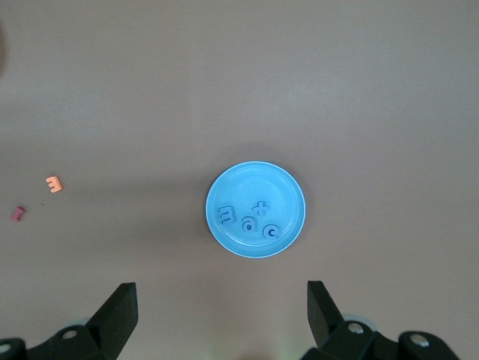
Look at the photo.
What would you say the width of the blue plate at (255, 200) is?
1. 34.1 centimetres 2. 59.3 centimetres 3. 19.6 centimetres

3.

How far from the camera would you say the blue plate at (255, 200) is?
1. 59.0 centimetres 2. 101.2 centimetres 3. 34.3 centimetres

1.

